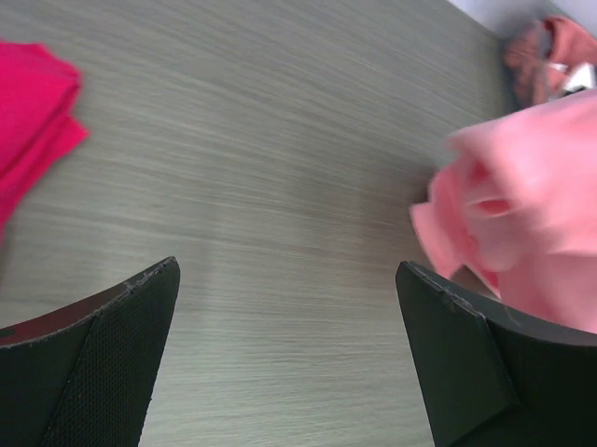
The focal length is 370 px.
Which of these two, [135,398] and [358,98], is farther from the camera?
[358,98]

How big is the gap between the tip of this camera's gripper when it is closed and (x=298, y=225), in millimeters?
233

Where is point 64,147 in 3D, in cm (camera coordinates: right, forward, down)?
(-17.7, 27.3, -5.9)

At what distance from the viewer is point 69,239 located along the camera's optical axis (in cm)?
27.4

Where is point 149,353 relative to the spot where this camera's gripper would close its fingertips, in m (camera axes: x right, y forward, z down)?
(-0.046, -0.029, 0.024)

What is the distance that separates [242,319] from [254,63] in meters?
0.264

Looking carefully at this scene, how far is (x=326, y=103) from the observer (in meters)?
0.431

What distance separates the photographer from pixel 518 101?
66.3cm

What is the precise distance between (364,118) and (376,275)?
0.642ft

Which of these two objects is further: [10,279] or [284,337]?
[284,337]

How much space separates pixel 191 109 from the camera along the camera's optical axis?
343mm

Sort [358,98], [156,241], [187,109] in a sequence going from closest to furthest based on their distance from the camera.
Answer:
1. [156,241]
2. [187,109]
3. [358,98]

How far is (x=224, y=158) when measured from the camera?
1.153 feet

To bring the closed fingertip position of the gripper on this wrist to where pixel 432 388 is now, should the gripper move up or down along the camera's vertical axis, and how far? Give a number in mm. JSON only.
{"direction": "down", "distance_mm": 34}

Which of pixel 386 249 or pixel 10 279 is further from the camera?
pixel 386 249

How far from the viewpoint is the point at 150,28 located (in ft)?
1.101

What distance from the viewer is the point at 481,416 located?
0.286ft

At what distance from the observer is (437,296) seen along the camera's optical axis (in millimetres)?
114

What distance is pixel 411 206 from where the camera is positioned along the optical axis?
47.7 cm

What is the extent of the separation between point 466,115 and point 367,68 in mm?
208

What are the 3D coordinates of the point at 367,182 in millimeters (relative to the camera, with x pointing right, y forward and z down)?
(82, 443, -51)

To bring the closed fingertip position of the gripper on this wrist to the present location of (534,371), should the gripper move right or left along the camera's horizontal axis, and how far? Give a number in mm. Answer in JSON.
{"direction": "right", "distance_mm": 48}

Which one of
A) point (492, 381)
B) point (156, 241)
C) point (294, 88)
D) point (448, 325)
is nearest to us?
point (492, 381)

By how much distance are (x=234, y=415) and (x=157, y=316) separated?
0.230 meters

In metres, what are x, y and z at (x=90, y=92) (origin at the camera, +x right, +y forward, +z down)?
(-0.173, 0.299, -0.110)

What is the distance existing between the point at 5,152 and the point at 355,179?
0.326 metres

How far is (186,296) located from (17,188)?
144mm
